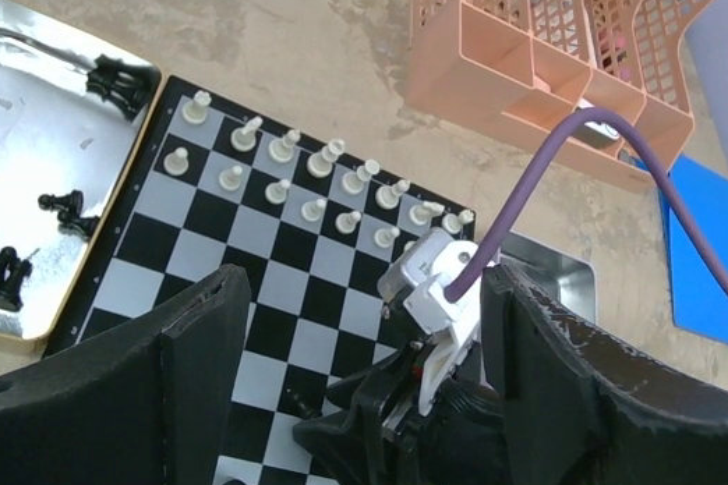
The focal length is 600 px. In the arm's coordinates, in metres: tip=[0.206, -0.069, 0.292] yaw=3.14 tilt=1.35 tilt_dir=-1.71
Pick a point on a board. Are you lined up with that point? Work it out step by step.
Board: at (183, 226)
Going straight down, the gripper lands at: (153, 402)
Offset right in the image: about -0.003 m
Offset up in the image: about 0.109 m
Image right, in the arm's axes = (cos(yaw), sin(yaw)) = (cos(3.14), sin(3.14)) = (-1.000, 0.002)
Image up, in the arm's axes = (-sin(yaw), cos(yaw)) = (-0.002, -1.000)
Move = offset right * image right + offset up * image up = -0.003 * (-1.000, 0.002) + 0.109 * (-0.002, -1.000) = (0.003, -0.109) m
Goal = tip + move = (0.206, -0.069) + (0.003, -0.109) = (0.209, -0.178) m
Distance to move = sqrt(0.003^2 + (-0.109)^2) = 0.109 m
Lined up (within 0.02 m)? 0.109 >= 0.02, so no
